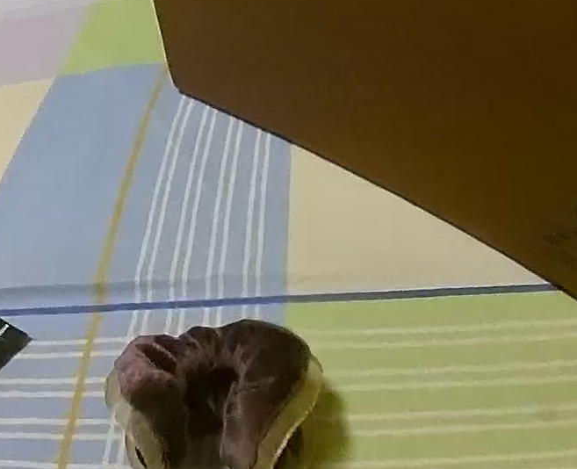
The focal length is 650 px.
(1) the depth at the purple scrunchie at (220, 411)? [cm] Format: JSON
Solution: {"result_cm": 18.8}
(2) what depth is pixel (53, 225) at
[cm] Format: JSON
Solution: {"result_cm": 29.3}
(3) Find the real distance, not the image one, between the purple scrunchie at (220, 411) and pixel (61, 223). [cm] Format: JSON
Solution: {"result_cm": 14.7}
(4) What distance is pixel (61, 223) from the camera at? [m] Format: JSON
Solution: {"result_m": 0.293}
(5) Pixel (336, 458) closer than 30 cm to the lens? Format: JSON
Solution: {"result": true}
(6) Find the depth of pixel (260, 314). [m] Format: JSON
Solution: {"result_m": 0.250}
